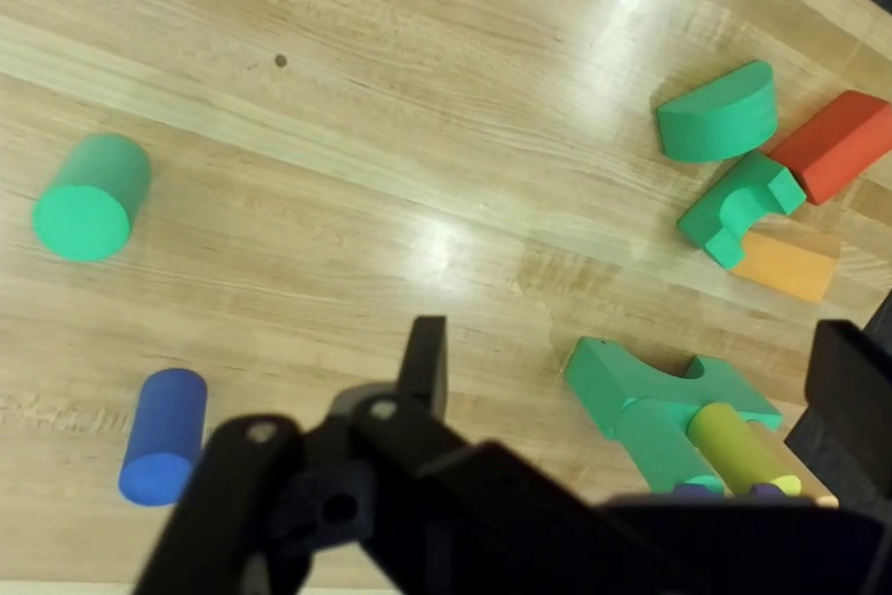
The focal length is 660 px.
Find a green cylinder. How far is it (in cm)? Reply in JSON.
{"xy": [84, 214], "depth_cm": 28.5}
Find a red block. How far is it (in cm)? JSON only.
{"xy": [838, 146], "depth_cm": 45.0}
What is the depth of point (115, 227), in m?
0.291
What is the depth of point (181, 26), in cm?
33.1
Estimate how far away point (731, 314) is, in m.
0.549
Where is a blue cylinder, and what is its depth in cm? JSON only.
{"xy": [163, 436], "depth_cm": 36.2}
